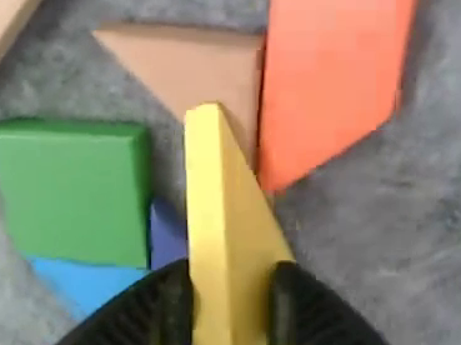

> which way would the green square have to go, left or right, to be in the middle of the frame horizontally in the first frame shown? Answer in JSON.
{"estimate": "right"}
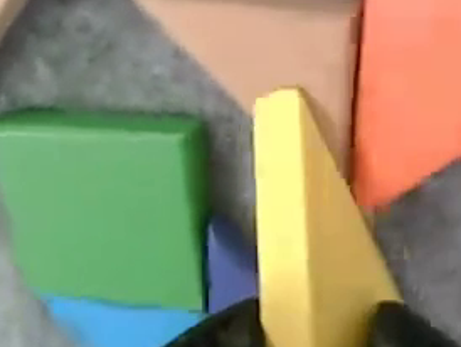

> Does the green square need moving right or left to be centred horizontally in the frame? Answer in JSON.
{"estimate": "right"}
